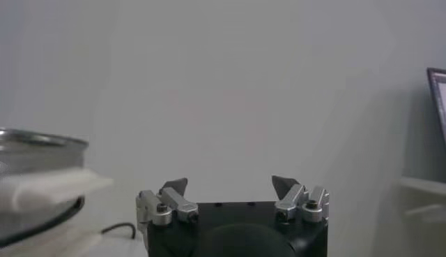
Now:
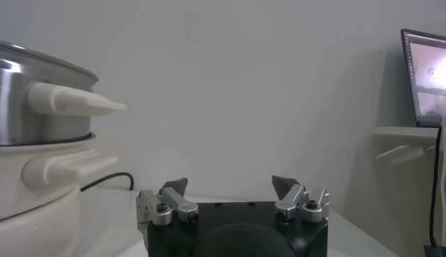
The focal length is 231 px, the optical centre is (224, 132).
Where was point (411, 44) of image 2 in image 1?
[440, 84]
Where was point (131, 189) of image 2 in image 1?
[133, 238]
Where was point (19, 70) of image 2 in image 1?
out of view
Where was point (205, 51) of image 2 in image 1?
[213, 97]
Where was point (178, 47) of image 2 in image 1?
[185, 93]
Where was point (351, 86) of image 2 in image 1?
[372, 131]
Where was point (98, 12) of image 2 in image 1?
[109, 62]
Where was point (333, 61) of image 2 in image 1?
[350, 105]
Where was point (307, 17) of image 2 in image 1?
[321, 60]
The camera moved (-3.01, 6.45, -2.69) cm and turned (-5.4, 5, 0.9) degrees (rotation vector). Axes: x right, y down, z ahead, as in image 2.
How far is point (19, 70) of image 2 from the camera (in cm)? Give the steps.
Match in image 1: out of view, so can't triangulate
Depth by eye: about 17.5 cm
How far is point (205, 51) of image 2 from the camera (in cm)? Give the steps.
Match in image 1: (213, 97)
Lens distortion: small
With the camera's turn undone = (213, 97) rotated by (5.4, -5, -0.9) degrees = (191, 74)
Disparity in y = 74 - 51 = 23 px
Pixels from centre = 74 - 132 = -58 px
Depth = (focal length * move down - pixels from centre * move ahead) / disparity = (231 * 6.45 - (-58) * (-2.69)) / 23 = (1489.95 - 156.02) / 23 = 1333.93 / 23 = 58.0 cm
